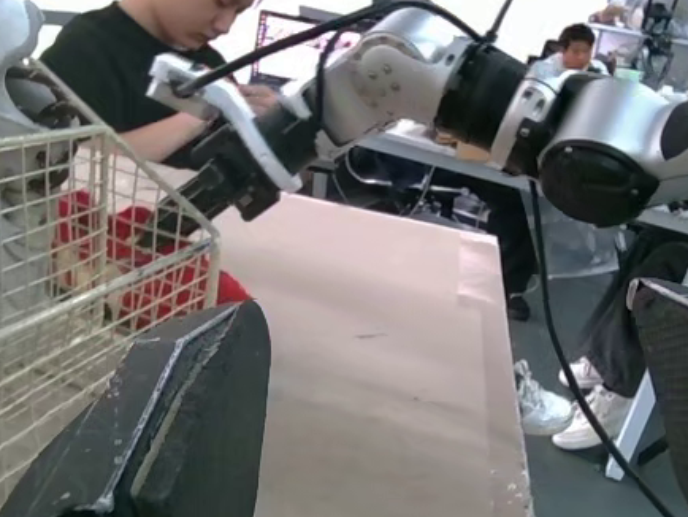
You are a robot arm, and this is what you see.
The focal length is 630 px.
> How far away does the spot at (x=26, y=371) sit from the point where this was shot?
33.6 centimetres
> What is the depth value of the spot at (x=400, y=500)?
32.3 centimetres
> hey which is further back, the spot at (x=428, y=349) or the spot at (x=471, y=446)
The spot at (x=428, y=349)
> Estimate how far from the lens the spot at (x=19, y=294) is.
31.7 centimetres
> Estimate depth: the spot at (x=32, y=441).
31.9 centimetres
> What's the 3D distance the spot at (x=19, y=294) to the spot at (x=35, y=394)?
6.4 centimetres
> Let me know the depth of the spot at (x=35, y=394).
34.7 centimetres
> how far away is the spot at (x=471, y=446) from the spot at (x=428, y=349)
11.3 centimetres
